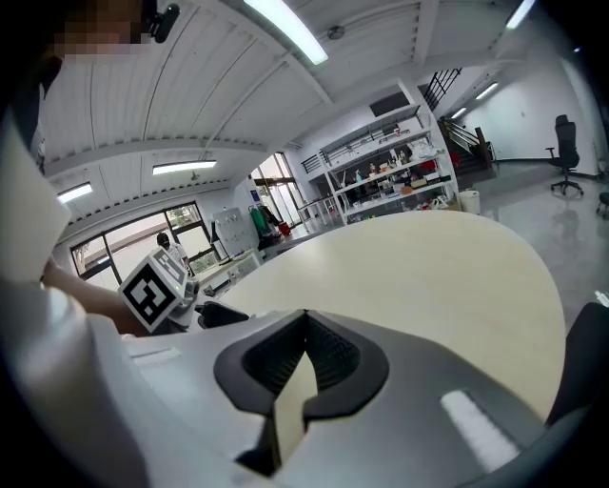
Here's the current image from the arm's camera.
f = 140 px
Query: Measure the spot at column 406, row 256 to the spot at column 250, row 128, straight line. Use feet. Number only.
Result: 10.3
Query: how far away is the spot at column 309, row 244 from the camera in this shot
Use feet. Number only.
Result: 2.7
Query: what is distance between the spot at column 301, row 295 and the spot at column 200, row 265
Use feet. Number only.
Result: 13.5
Query: Work out how far the spot at column 301, row 295 is from the camera's viewpoint. Use feet. Number only.
Result: 1.3
Query: For this image, determine the depth of the spot at column 274, row 140. Use feet. Number only.
Result: 9.5
Query: If you measured from the camera, would the spot at column 194, row 163 or the spot at column 250, row 128 be closer?
Result: spot at column 194, row 163
Query: What's the depth to the spot at column 406, row 256? Use feet. Number only.
Result: 1.1
